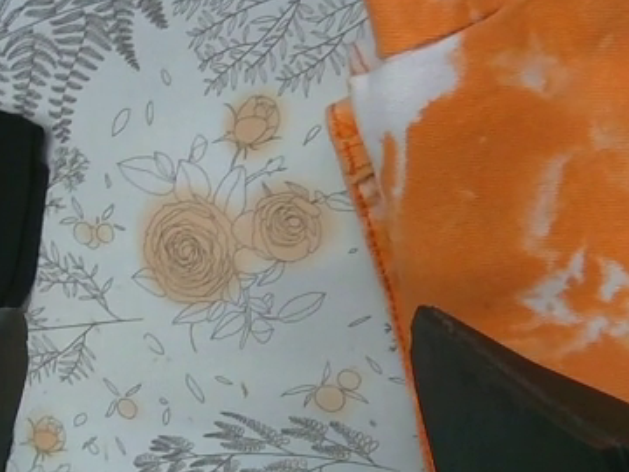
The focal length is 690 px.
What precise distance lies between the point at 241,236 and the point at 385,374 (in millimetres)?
73

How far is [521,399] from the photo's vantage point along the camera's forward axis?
0.099 m

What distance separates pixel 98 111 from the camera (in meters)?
0.264

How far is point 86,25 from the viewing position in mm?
259

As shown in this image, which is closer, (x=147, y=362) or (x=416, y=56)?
(x=416, y=56)

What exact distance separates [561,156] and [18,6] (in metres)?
0.212

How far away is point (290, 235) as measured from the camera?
254 mm

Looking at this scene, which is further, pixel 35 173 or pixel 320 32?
pixel 35 173

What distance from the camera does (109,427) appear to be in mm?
289

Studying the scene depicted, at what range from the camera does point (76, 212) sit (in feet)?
0.901

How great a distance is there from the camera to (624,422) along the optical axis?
0.091m

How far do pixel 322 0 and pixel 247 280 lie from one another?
0.342 feet

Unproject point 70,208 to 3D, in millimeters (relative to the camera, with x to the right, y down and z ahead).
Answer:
(-101, -11, 275)

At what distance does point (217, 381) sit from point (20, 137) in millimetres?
128

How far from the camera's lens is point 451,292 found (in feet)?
0.654

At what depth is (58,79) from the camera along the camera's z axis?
26.6 centimetres

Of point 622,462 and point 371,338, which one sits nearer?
point 622,462

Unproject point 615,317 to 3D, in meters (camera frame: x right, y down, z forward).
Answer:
(0.080, 0.022, 0.196)

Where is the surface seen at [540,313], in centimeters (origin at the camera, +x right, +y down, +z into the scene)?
(6.2, 2.2, 19.9)

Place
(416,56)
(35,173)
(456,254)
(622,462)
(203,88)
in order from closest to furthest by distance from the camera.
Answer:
(622,462), (416,56), (456,254), (203,88), (35,173)

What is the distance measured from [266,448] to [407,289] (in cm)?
10.8

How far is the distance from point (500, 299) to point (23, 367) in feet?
0.424

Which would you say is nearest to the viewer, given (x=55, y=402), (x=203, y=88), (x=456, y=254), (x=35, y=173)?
(x=456, y=254)
